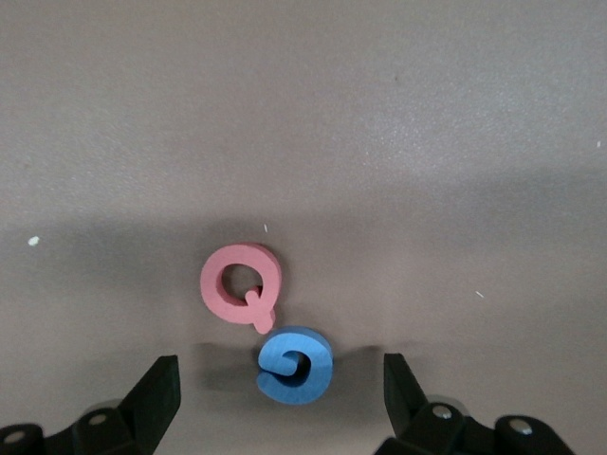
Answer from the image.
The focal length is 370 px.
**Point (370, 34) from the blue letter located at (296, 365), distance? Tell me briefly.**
The distance is about 5.4 in.

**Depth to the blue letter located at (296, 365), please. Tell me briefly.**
It's 6.0 in away.

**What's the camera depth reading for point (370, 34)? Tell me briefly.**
5.7 in from the camera.

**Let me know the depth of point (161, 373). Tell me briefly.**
It's 5.2 in away.

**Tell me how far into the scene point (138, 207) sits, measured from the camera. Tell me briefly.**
About 6.0 in.

